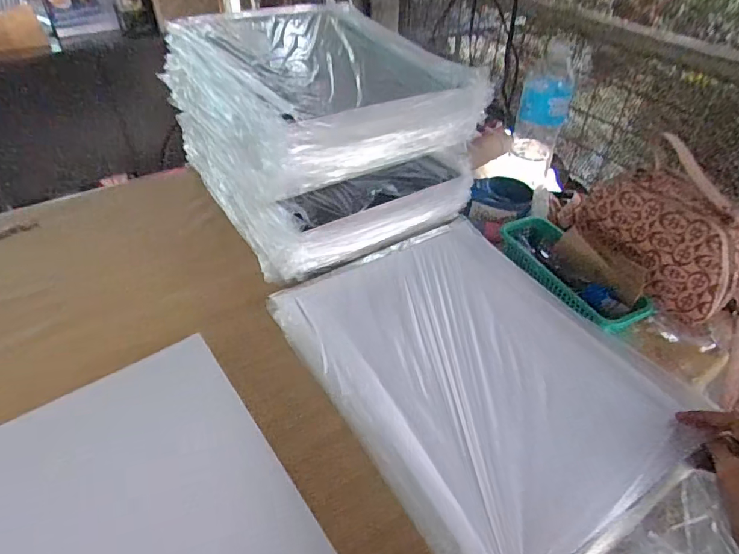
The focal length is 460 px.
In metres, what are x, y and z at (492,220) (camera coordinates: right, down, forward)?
(0.206, -0.095, 0.760)

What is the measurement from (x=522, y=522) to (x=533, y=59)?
75.1 cm

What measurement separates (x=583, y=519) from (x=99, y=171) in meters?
2.64

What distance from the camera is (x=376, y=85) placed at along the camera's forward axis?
0.56 m

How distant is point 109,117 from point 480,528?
2.58m

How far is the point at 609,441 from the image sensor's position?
410 millimetres

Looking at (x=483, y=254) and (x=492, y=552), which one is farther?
(x=483, y=254)

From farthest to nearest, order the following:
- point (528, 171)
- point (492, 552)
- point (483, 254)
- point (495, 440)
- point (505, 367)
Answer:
point (528, 171) > point (483, 254) > point (505, 367) > point (495, 440) > point (492, 552)

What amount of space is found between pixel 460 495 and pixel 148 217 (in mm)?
712

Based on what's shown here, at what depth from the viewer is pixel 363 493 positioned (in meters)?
0.44

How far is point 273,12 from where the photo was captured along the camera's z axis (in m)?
0.79

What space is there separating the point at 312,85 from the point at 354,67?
0.279 feet

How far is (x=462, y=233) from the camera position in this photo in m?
0.65

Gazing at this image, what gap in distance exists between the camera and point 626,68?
69.3 cm

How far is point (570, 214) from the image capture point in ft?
2.36

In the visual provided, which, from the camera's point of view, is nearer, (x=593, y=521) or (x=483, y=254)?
(x=593, y=521)

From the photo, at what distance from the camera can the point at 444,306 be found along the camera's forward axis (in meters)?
0.55

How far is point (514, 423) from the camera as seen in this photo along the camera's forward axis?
16.70 inches

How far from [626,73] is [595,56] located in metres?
0.06

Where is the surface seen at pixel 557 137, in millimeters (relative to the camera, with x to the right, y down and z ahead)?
(345, -255, 831)

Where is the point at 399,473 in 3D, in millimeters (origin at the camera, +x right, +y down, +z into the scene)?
(27, 171, 402)

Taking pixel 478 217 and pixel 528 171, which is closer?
pixel 478 217

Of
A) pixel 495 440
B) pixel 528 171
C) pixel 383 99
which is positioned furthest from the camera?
pixel 528 171
